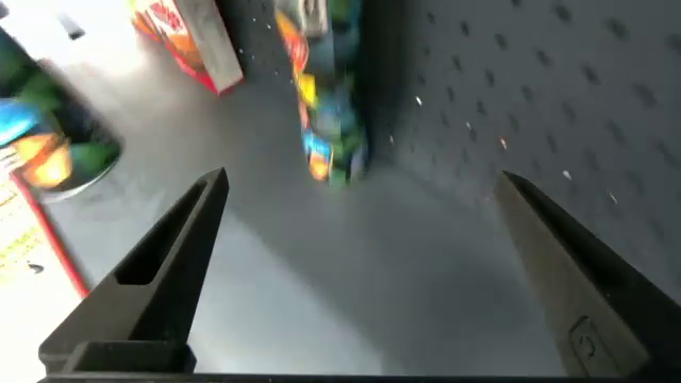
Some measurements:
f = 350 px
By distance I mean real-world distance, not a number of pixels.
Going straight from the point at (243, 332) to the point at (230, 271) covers 0.057 m.
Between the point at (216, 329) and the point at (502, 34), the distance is 0.303 m.
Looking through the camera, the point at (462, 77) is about 0.228 m away.
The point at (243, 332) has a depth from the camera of 0.292 m.
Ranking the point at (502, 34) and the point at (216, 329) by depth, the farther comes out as the point at (216, 329).
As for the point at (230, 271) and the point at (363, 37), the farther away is the point at (230, 271).
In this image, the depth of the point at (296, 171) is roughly 0.381 m.
